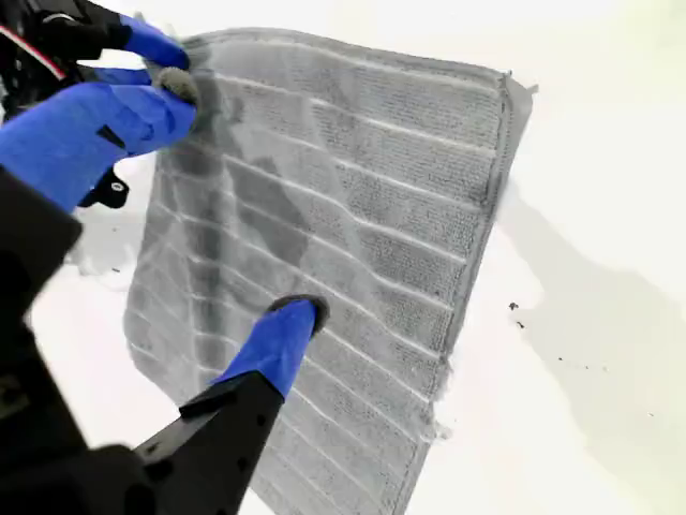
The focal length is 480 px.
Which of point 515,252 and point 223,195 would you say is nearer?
point 515,252

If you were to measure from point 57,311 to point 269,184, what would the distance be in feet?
1.380

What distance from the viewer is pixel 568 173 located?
0.660 ft

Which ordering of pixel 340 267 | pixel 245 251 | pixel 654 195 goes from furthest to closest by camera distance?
pixel 245 251, pixel 340 267, pixel 654 195

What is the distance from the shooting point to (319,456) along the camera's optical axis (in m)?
0.303

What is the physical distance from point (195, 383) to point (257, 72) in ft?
0.794

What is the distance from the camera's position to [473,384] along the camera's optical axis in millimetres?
234

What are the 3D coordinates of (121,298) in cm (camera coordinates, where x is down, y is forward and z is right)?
(4.1, 47.5, -22.0)

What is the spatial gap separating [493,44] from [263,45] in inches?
6.00

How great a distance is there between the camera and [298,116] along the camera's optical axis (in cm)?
29.5

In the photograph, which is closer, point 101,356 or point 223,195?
point 223,195

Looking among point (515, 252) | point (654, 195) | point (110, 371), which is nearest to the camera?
point (654, 195)

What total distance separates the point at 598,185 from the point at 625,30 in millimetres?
58

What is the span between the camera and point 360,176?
0.269 meters

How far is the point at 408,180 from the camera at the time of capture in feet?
0.821

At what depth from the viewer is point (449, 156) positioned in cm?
23.5

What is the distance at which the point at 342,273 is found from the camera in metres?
0.283

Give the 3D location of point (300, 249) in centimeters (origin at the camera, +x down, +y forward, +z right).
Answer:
(-0.5, 30.5, -2.9)

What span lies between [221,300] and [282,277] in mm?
72

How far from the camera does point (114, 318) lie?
48.9 cm

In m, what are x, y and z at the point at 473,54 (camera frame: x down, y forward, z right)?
(-0.093, 0.224, 0.058)

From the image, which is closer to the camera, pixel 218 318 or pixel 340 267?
pixel 340 267

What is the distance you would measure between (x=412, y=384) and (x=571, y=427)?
0.078m
